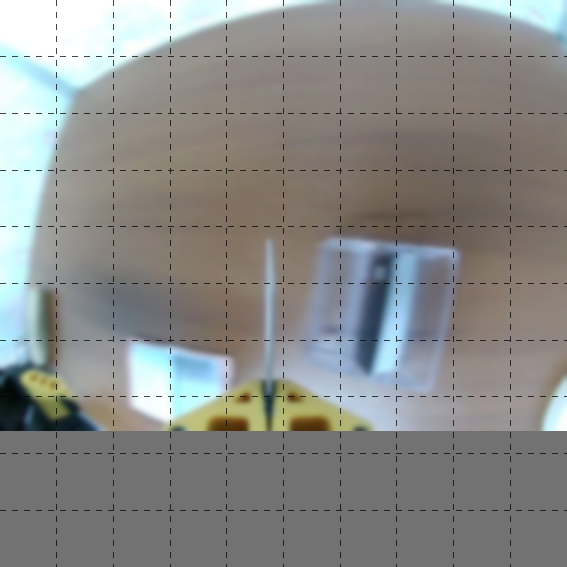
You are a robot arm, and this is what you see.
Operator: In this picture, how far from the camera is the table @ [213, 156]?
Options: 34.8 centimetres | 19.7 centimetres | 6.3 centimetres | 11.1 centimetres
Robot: 34.8 centimetres
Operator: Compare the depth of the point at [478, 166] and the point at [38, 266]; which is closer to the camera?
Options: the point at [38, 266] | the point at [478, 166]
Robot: the point at [478, 166]
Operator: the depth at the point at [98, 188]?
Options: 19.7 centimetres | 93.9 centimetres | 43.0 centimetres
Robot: 43.0 centimetres
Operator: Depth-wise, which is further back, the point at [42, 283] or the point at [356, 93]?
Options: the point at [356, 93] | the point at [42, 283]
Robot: the point at [42, 283]
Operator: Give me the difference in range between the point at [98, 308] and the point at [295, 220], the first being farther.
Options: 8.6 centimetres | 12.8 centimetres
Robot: 8.6 centimetres
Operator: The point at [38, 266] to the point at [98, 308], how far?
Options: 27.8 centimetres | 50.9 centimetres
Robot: 27.8 centimetres
